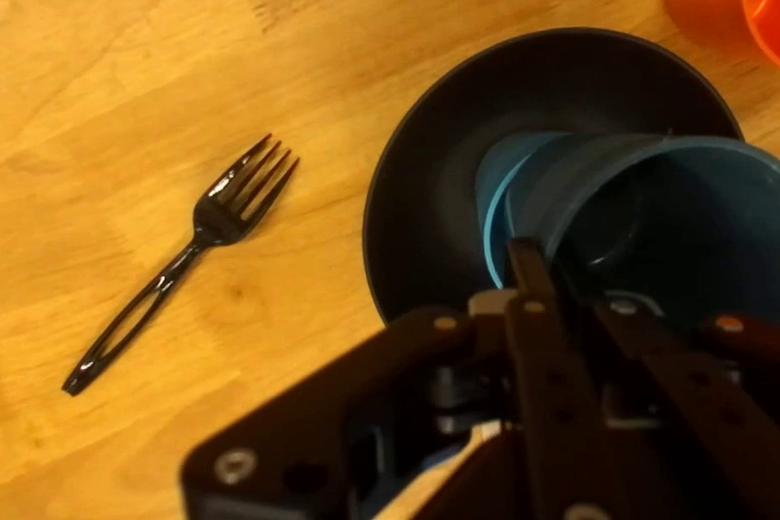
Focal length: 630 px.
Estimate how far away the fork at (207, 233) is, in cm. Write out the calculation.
True size ≈ 17.7 cm
Opposite edges: (63, 384), (288, 149)
Size in the image = √((288 − 63)² + (384 − 149)²) = 325 px
Distance from the camera = focal length × true size ÷ size in the image = 630 × 17.7 ÷ 325 = 34.3 cm
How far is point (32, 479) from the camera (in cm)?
35.8
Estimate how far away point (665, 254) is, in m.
0.229
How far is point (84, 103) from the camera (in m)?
0.301
